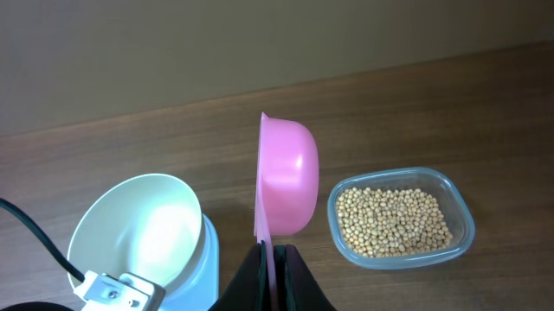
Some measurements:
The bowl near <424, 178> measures sixteen centimetres across.
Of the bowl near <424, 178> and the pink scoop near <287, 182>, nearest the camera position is the pink scoop.
